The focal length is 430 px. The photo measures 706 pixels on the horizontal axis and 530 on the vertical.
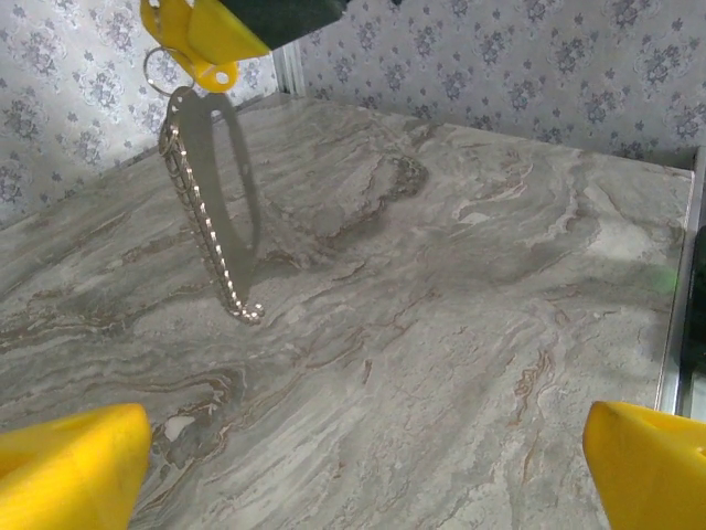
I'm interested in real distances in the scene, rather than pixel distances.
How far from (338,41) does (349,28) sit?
0.036 metres

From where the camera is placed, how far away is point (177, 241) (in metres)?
0.496

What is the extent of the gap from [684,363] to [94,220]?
63.6 cm

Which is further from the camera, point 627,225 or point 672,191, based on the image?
point 672,191

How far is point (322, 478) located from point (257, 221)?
31.6 centimetres

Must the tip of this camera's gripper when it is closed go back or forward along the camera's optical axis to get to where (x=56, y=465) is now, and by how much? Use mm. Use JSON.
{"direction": "back", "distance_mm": 25}

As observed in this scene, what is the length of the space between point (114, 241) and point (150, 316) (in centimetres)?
15.3

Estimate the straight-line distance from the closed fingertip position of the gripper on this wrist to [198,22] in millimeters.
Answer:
170

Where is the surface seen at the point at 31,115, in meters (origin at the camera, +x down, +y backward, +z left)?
(-0.196, -0.559, 0.427)

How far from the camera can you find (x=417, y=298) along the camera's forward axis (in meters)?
0.404

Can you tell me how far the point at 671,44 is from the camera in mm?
548

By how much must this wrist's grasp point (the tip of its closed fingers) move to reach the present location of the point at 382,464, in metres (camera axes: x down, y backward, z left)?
(0.098, -0.197, -0.015)

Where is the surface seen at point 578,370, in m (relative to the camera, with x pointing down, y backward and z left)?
(0.081, -0.335, -0.171)

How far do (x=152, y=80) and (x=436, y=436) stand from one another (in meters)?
0.676

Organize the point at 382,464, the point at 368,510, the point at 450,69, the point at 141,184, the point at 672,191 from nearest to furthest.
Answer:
the point at 368,510
the point at 382,464
the point at 672,191
the point at 141,184
the point at 450,69

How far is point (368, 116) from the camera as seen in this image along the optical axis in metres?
0.733

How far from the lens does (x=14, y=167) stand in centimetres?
56.0

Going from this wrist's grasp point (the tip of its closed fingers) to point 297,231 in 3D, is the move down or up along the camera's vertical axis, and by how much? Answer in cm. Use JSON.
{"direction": "up", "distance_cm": 7.4}

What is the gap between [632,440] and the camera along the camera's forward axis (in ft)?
0.255

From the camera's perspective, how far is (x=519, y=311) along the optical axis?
1.260 ft

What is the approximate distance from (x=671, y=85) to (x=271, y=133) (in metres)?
0.575

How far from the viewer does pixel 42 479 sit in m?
0.065

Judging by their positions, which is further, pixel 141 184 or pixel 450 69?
pixel 450 69

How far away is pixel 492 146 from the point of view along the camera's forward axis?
0.624 meters

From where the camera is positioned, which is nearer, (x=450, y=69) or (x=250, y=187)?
(x=250, y=187)

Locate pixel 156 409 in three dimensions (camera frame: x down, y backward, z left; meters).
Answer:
(0.110, -0.332, 0.156)

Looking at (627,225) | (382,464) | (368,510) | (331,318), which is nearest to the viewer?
(368,510)
